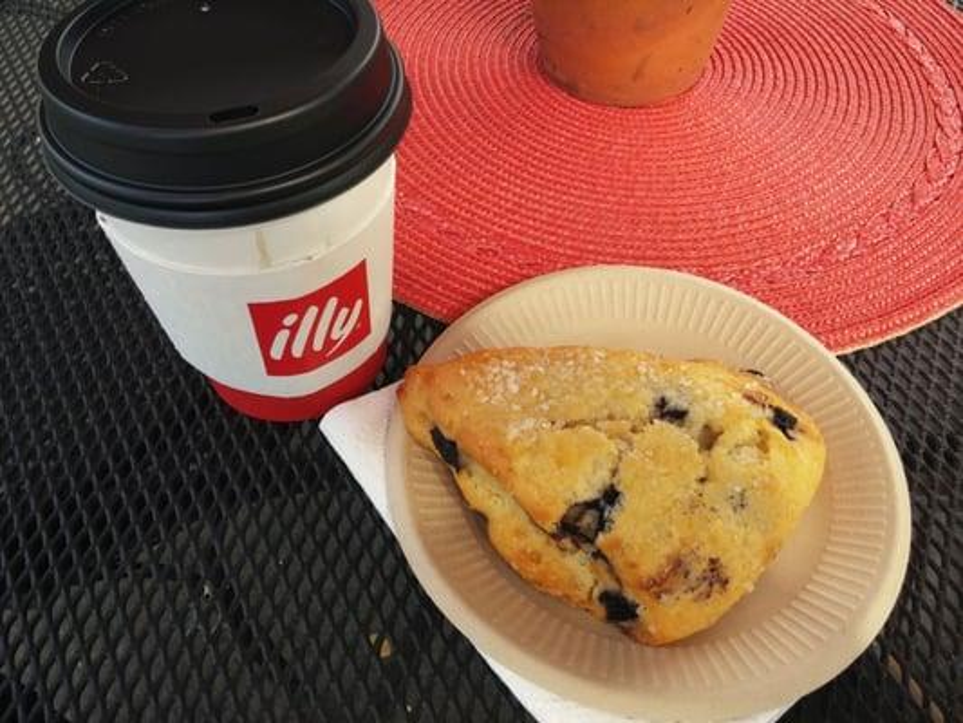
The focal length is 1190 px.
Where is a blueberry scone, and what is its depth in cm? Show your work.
Location: (620, 474)
Endpoints: (403, 405), (794, 525)
Span in pixels = sqrt((794 - 403)^2 + (525 - 405)^2) = 409 px
True span: about 11.6 cm
Depth = focal length * true span / span in pixels = 1190 * 11.6 / 409 = 33.8 cm
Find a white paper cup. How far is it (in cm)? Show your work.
Location: (275, 299)
Endpoints: (141, 291), (391, 299)
Span in pixels = sqrt((391 - 141)^2 + (299 - 291)^2) = 250 px
True span: about 7.3 cm
Depth = focal length * true span / span in pixels = 1190 * 7.3 / 250 = 34.7 cm
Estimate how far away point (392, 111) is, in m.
0.322
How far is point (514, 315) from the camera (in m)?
0.400
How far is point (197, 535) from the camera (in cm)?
36.1
